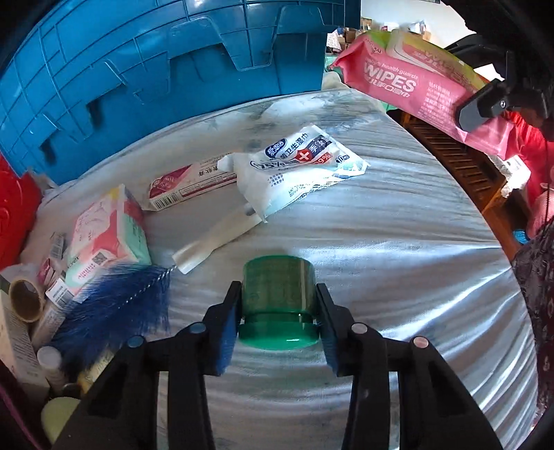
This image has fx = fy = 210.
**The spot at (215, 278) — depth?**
14.0 cm.

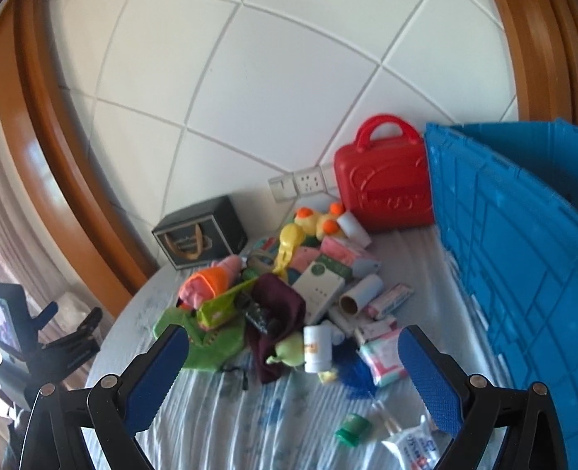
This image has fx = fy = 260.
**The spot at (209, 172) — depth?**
77.0 cm.

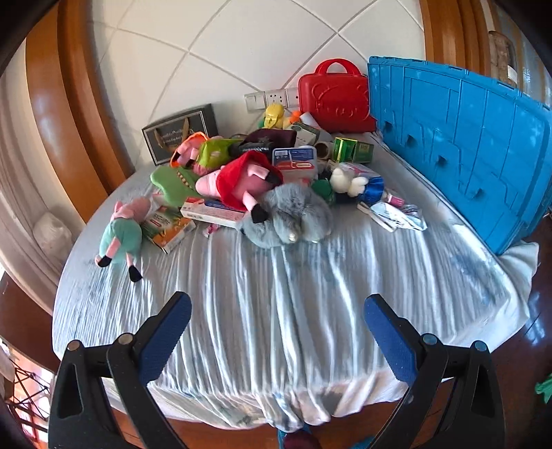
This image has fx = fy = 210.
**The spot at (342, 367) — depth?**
20.0 cm.

